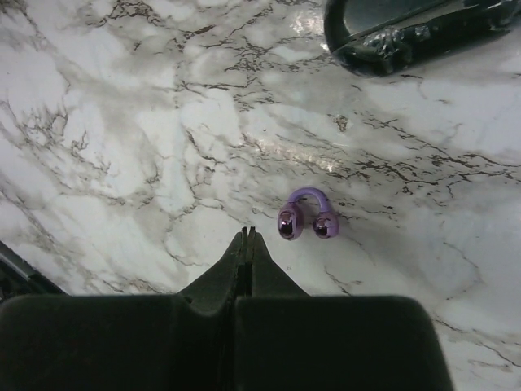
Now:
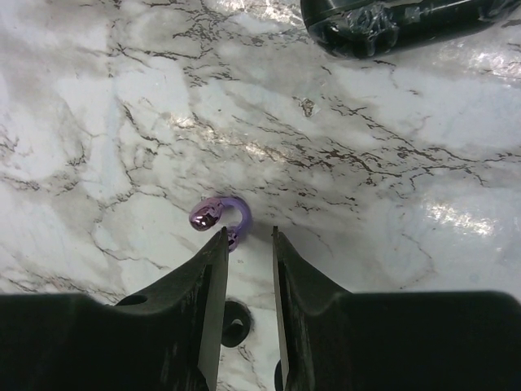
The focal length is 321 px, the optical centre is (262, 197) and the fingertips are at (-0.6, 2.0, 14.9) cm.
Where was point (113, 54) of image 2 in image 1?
[178, 90]
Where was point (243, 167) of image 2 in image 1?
[287, 180]
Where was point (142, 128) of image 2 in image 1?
[202, 149]
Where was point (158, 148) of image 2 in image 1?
[215, 166]
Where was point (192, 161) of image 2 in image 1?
[243, 176]
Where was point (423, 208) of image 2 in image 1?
[464, 216]
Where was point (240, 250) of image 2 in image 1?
[288, 257]
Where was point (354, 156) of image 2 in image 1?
[389, 166]
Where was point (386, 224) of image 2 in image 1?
[426, 232]
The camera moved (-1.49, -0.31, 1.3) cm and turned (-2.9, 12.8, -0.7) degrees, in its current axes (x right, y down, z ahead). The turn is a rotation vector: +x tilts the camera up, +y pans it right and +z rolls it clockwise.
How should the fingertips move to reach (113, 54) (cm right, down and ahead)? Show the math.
In image 1: (178, 90)
Lens distortion: small, but there's too little parallax to triangulate reliably
Depth ~ 15.1 cm
Right of the camera = (x - centre x) * depth / focal length = (113 - 262) * 15.1 / 321 = -7.0 cm
Down from the camera = (y - centre y) * depth / focal length = (54 - 197) * 15.1 / 321 = -6.7 cm
Offset = (right, down, depth) - fingertips = (-7.0, -6.7, 15.1) - (-0.6, 2.0, 14.9) = (-6.4, -8.7, 0.2) cm
Between the fingers? no
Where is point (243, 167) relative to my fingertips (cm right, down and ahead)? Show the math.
In image 1: (287, 180)
Lens distortion: small
With the camera's turn undone = (287, 180) rotated by (2.9, -12.8, 0.7) degrees = (215, 163)
Disparity in x = 215 - 243 = -28 px
Pixels from centre = 215 - 262 = -47 px
Depth = (focal length * move right - pixels from centre * move ahead) / disparity = (321 * (-1.49) - (-47) * 1.3) / (-28) = (-478.29 - (-61.1)) / (-28) = -417.19 / (-28) = 14.9 cm
Right of the camera = (x - centre x) * depth / focal length = (243 - 262) * 14.9 / 321 = -0.9 cm
Down from the camera = (y - centre y) * depth / focal length = (167 - 197) * 14.9 / 321 = -1.4 cm
Offset = (right, down, depth) - fingertips = (-0.9, -1.4, 14.9) - (-0.6, 2.0, 14.9) = (-0.3, -3.4, 0.0) cm
Between the fingers? no
